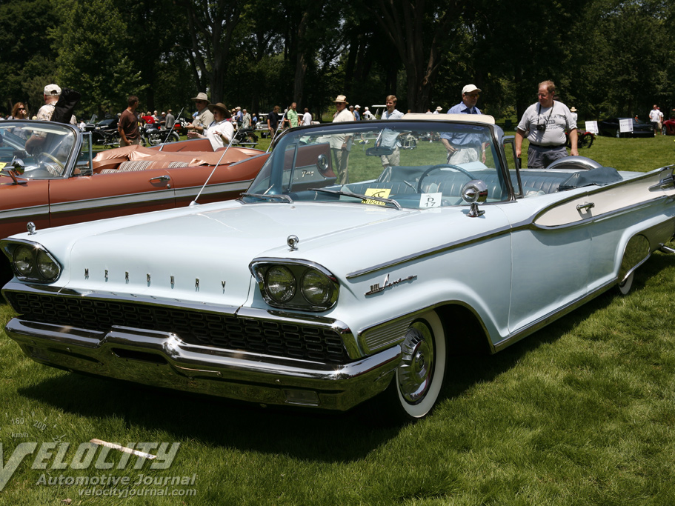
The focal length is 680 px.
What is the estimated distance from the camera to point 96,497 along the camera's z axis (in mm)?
2701

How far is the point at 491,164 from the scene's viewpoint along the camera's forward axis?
153 inches

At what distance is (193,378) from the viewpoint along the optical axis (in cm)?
282

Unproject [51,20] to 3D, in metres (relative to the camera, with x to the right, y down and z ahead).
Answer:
(-27.28, -22.19, 65.23)

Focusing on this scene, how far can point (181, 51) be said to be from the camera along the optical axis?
4709 centimetres

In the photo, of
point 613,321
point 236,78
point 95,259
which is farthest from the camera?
point 236,78

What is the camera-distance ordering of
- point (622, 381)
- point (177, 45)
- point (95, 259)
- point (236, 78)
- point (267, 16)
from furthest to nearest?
point (236, 78), point (177, 45), point (267, 16), point (622, 381), point (95, 259)

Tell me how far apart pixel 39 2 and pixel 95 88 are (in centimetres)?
3268

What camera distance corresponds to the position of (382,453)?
2.96m

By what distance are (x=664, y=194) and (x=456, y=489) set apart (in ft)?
12.5

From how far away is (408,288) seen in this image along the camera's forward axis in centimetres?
292

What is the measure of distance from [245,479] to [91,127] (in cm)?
480

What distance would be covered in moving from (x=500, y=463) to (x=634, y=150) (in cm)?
2134

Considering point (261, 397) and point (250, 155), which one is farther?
point (250, 155)

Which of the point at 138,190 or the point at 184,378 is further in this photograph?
the point at 138,190

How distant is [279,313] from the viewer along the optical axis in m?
2.64

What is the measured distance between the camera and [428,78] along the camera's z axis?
93.3 ft

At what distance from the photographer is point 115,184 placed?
631 cm

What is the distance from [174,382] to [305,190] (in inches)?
62.5

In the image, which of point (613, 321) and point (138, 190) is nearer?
point (613, 321)

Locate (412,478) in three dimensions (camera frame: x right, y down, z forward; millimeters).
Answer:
(303, 915, 2757)

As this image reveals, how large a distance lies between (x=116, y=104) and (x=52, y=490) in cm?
4059

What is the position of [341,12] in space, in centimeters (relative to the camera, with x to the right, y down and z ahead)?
(17, -909, 2572)
